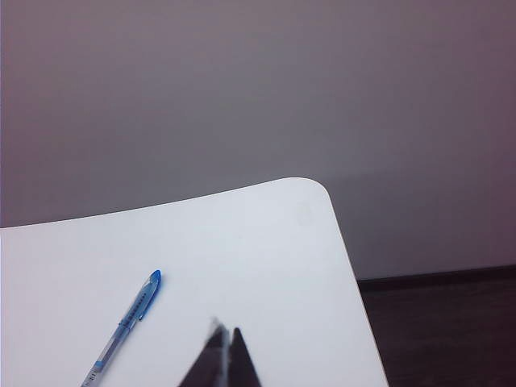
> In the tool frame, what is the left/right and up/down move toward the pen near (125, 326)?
The alignment correction needed for the pen near (125, 326) in the gripper frame is 12.1 centimeters left and 20.0 centimeters down.
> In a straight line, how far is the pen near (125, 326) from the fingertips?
The straight-line distance between the gripper tips and the pen near (125, 326) is 28.3 centimeters.
